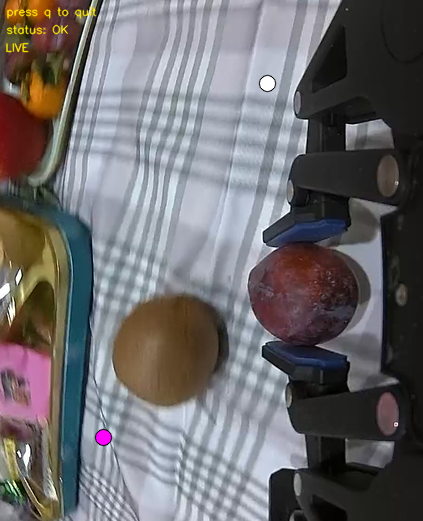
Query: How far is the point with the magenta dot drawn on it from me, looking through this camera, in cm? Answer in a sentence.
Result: Its depth is about 28.8 cm.
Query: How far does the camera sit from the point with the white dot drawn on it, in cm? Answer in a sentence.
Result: The point with the white dot drawn on it sits about 18.5 cm away.
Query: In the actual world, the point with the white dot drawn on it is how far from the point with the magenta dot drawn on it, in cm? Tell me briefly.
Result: 27.1 cm
